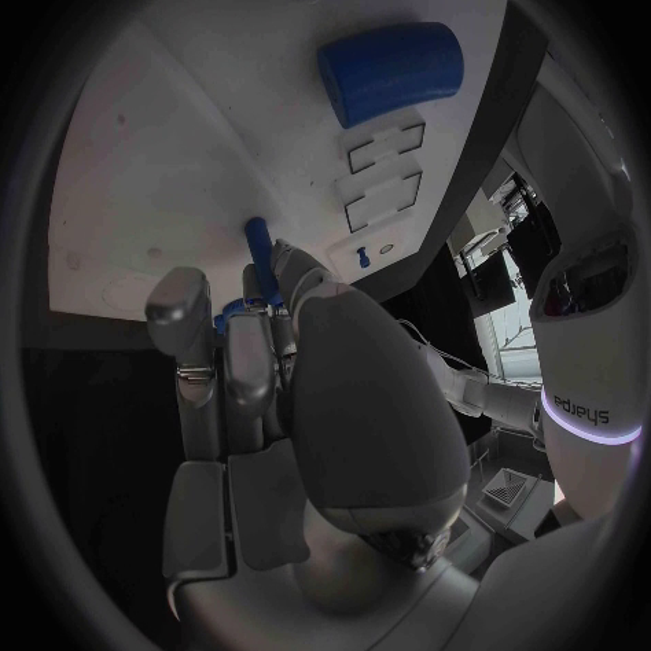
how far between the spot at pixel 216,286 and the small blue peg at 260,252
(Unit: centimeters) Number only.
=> 9.7
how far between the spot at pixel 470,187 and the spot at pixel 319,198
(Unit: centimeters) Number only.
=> 22.5
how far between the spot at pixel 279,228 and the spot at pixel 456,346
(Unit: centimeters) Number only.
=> 168.2
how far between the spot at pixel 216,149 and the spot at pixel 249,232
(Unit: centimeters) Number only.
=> 5.2
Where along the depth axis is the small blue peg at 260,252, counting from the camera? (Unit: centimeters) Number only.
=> 11.0
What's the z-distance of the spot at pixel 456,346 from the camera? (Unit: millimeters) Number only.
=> 1344
